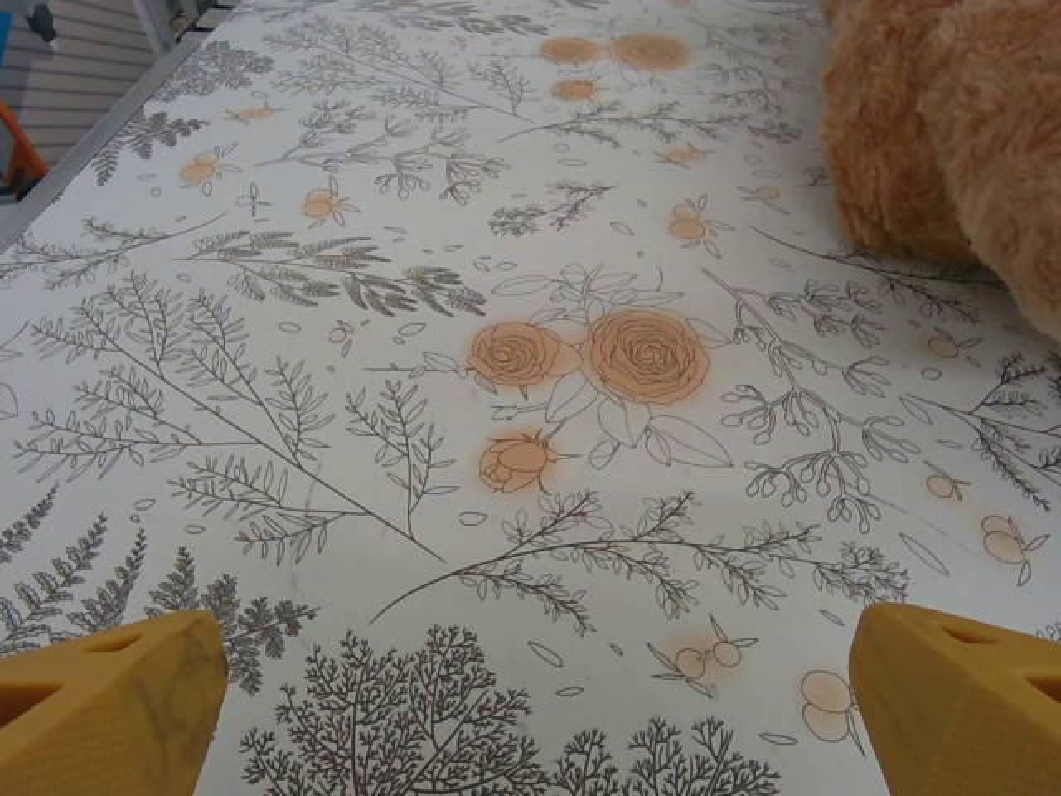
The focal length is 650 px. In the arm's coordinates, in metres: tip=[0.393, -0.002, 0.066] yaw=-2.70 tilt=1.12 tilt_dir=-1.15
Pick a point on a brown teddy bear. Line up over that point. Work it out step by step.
Brown teddy bear: at (945, 135)
Where the gripper would land: (529, 733)
Error right in the image ≈ 0.114 m
Error up in the image ≈ 0.133 m
Image right, in the arm's axes = (cos(yaw), sin(yaw)) = (cos(-2.70), sin(-2.70)) = (-0.904, -0.427)
Image up, in the arm's axes = (-sin(yaw), cos(yaw)) = (0.427, -0.904)
Move = error right × image right + error up × image up = 0.114 × (-0.904, -0.427) + 0.133 × (0.427, -0.904) = (-0.046, -0.169) m
New position = tip + move = (0.393, -0.002) + (-0.046, -0.169) = (0.347, -0.171) m
Length of the move = √((-0.046)² + (-0.169)²) = 0.175 m
Already lined up (within 0.02 m)? 0.175 ≥ 0.02, so no
